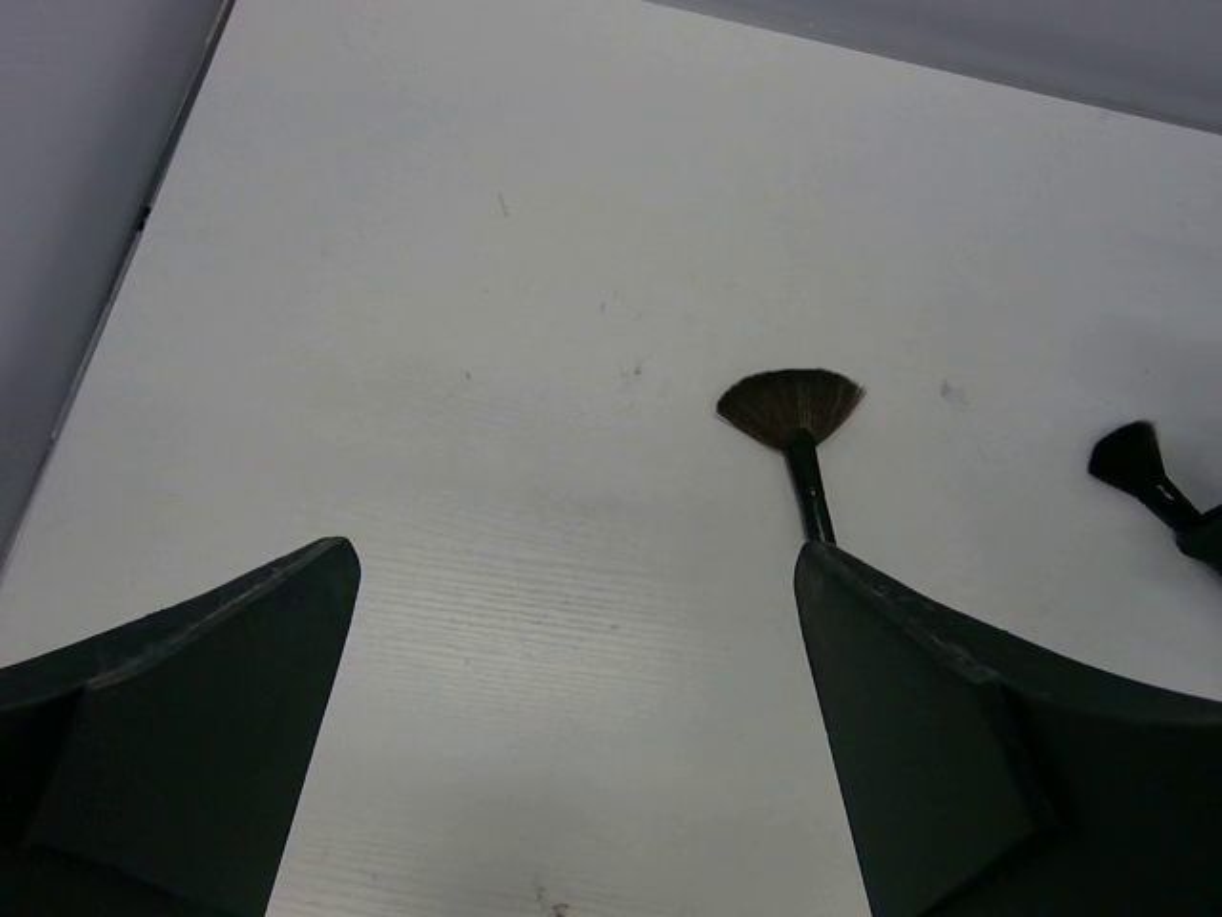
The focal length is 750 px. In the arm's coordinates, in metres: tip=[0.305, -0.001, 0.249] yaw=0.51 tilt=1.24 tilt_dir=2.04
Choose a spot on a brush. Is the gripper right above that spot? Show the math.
Brush: pixel (787, 409)
Going straight down, the gripper lands at: (525, 670)
Error right in the picture ≈ 0.139 m
Error up in the picture ≈ 0.144 m
Picture right, in the arm's axes = (cos(yaw), sin(yaw)) = (cos(0.51), sin(0.51)) = (0.873, 0.488)
Picture up, in the arm's axes = (-sin(yaw), cos(yaw)) = (-0.488, 0.873)
Move = error right × picture right + error up × picture up = 0.139 × (0.873, 0.488) + 0.144 × (-0.488, 0.873) = (0.051, 0.194) m
New position = tip + move = (0.305, -0.001) + (0.051, 0.194) = (0.356, 0.193) m
Distance to move = √(0.051² + 0.194²) = 0.201 m
Lined up (within 0.02 m)? 0.201 ≥ 0.02, so no
